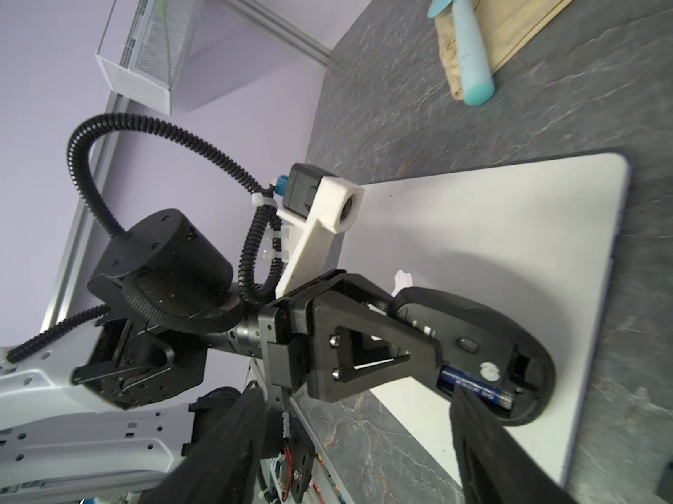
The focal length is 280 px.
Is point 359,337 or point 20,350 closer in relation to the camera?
point 359,337

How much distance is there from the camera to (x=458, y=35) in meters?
0.250

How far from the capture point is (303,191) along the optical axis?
18.1 cm

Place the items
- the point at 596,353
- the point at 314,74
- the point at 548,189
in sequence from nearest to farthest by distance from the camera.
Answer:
the point at 596,353, the point at 548,189, the point at 314,74

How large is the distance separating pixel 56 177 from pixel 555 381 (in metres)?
0.770

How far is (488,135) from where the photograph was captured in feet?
0.768

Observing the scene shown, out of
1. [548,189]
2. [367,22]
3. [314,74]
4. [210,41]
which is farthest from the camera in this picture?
[314,74]

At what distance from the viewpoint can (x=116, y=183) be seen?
0.591 meters

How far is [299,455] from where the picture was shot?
397 mm

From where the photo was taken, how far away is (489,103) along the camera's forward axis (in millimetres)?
238

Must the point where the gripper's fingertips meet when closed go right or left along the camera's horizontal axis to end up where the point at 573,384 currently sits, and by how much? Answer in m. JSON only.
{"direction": "right", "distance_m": 0.124}

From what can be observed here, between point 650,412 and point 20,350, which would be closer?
point 650,412

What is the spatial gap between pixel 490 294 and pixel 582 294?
5.4 centimetres

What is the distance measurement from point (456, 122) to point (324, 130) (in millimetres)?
390

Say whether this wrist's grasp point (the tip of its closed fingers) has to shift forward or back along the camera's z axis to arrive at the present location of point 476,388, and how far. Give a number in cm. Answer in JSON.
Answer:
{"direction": "forward", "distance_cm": 6.1}

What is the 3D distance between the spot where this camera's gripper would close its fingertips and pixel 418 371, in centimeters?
8.2

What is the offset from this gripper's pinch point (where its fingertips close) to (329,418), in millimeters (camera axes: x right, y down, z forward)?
(-15, 149, 269)

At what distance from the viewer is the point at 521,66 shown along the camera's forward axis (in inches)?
8.54

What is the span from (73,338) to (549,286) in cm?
33.9

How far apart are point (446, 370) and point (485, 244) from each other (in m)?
0.092

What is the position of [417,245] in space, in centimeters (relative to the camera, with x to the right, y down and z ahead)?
(7.8, -0.7, 26.8)

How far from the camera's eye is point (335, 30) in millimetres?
655

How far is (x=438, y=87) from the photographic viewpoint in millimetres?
303

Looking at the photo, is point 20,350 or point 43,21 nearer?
point 20,350

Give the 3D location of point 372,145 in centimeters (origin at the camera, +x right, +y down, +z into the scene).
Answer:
(5.5, -14.7, 40.9)

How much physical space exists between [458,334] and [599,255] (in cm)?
8.5

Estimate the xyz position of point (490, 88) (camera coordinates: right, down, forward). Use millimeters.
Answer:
(132, -130, 230)
